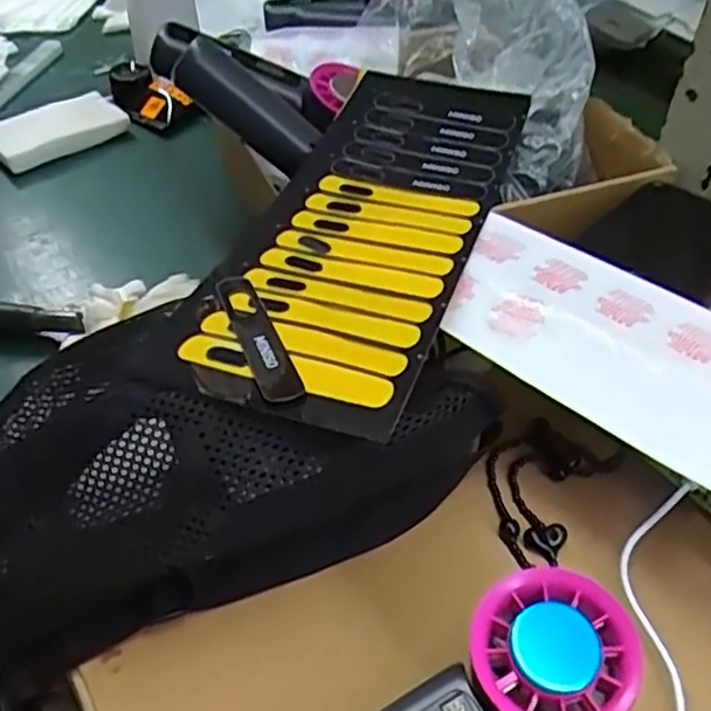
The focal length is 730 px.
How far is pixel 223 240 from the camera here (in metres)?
0.590

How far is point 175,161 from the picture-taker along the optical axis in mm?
604

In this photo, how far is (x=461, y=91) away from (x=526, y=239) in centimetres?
16.2

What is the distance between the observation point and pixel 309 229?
0.389 meters

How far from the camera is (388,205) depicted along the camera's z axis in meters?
0.413

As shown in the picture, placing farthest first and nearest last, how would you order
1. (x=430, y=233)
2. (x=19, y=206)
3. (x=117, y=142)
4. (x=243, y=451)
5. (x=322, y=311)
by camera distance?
1. (x=117, y=142)
2. (x=19, y=206)
3. (x=430, y=233)
4. (x=322, y=311)
5. (x=243, y=451)

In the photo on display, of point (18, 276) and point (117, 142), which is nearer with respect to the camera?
point (18, 276)

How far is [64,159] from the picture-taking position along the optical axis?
578mm

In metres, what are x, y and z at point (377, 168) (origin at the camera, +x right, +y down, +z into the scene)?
(0.013, -0.111, 0.437)

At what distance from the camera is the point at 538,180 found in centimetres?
43.6

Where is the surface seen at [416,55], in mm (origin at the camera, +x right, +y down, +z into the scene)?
(45, -220, 537)

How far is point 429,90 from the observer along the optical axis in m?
0.501

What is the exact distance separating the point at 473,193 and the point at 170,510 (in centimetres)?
24.3

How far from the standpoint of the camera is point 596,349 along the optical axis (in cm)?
32.2

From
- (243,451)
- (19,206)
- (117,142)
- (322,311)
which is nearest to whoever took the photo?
(243,451)

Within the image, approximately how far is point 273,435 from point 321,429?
0.019 meters

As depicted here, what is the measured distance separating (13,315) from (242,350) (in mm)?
202

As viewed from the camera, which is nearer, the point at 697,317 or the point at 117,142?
the point at 697,317

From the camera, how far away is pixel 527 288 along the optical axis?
0.352m

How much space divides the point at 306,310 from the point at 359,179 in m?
0.130

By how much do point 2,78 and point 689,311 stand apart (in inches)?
24.24

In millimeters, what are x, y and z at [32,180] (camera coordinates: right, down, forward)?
(-252, -136, 572)

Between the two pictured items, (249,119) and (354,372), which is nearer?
(354,372)
